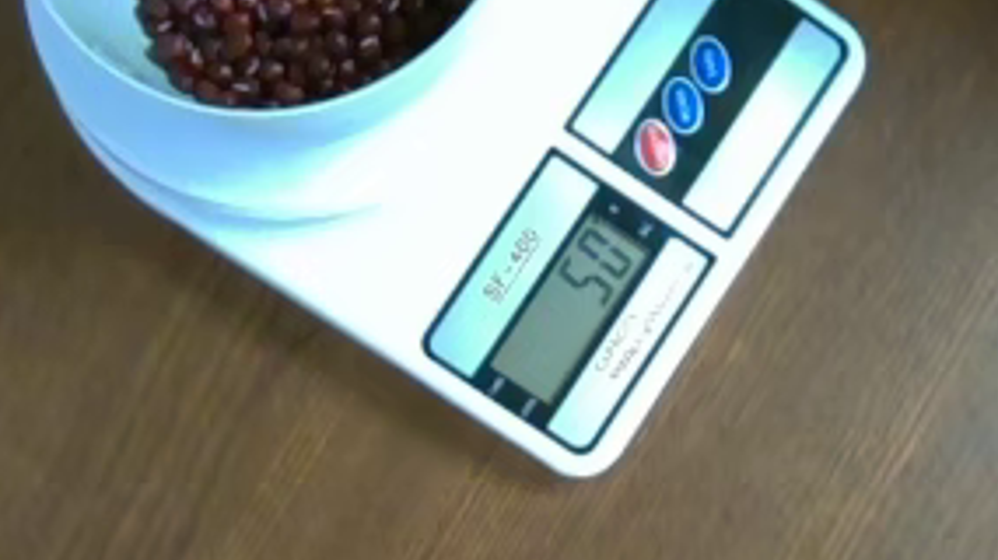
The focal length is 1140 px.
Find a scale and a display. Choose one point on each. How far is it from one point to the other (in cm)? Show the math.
Scale: pixel (639, 96), depth ≈ 31.9 cm
Display: pixel (593, 278), depth ≈ 31.5 cm
Offset in the image plane ≈ 5.3 cm
Depth offset = 31.9 − 31.5 = 0.4 cm
Total distance = √(offset in the image plane² + depth offset²) = √(5.3² + 0.4²) = 5.3 cm
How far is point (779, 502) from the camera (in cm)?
32.6
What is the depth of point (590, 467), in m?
0.313
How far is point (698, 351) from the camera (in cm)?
33.1
